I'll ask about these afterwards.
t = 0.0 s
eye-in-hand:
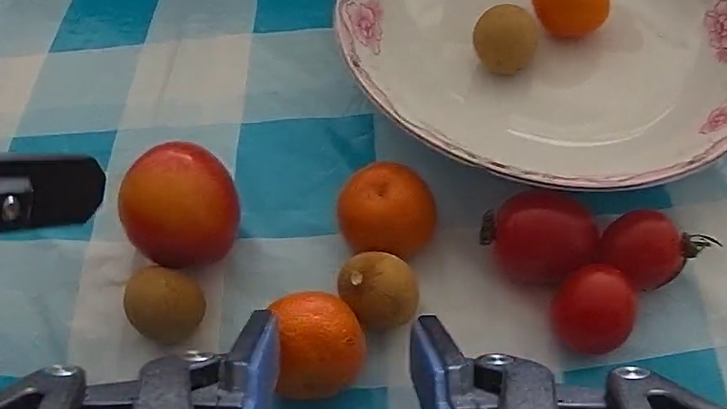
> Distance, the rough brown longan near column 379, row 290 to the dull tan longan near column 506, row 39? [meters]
Looks like 0.111 m.
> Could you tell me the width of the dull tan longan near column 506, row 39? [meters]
0.026 m, roughly.
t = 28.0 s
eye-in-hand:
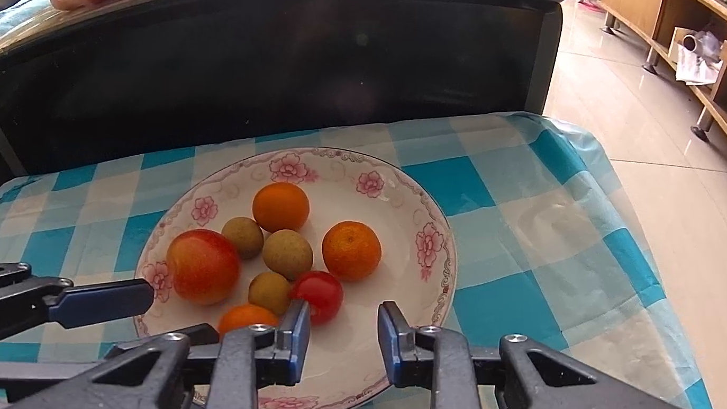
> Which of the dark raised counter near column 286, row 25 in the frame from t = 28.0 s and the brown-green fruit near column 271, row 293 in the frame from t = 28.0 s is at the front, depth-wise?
The brown-green fruit sits closer.
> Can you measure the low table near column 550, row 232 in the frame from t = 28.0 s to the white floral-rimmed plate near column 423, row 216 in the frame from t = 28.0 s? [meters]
About 0.088 m, straight-line.
